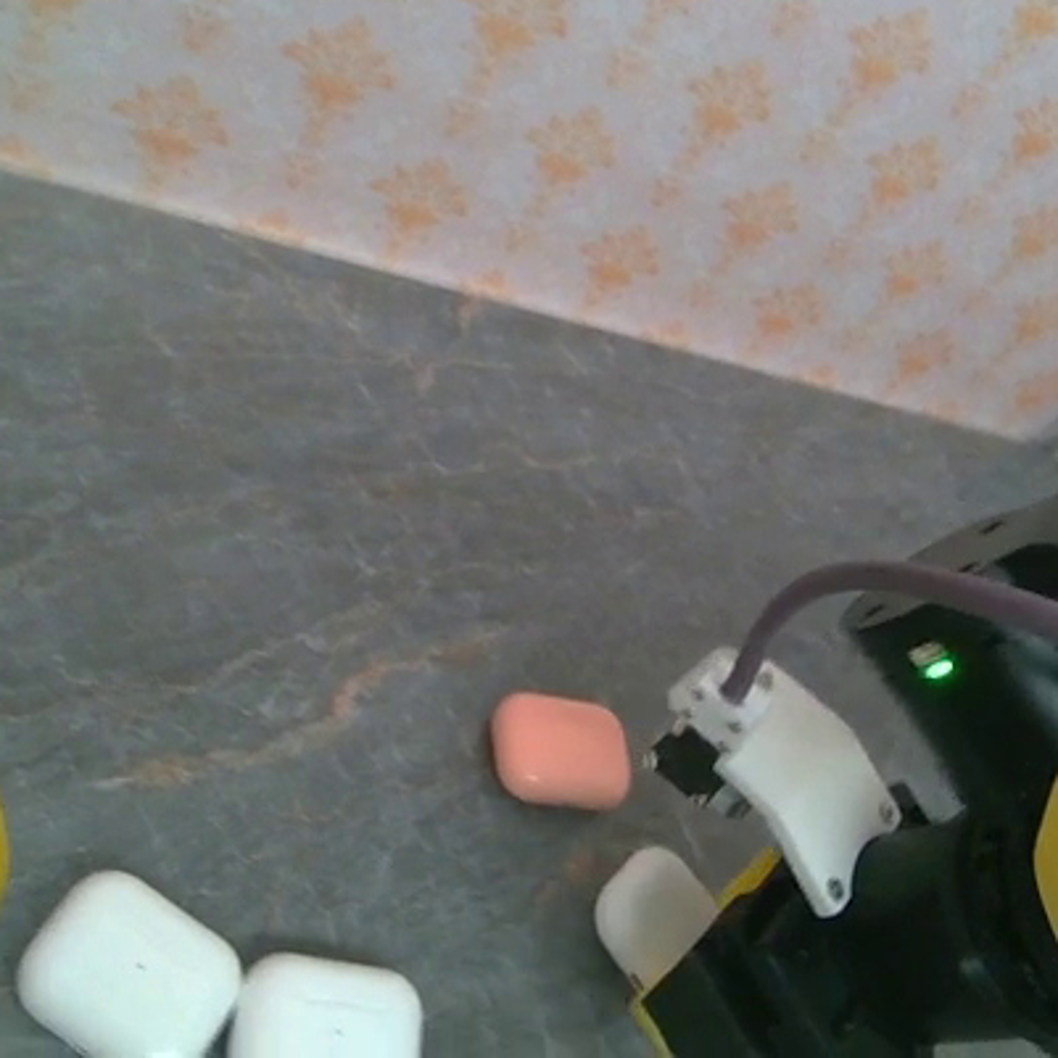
the salmon-pink charging case at (563, 755) width - 41 mm
range the white charging case at (304, 1006) to the salmon-pink charging case at (563, 755) - 142 mm
the salmon-pink charging case at (563, 755) camera range - 419 mm
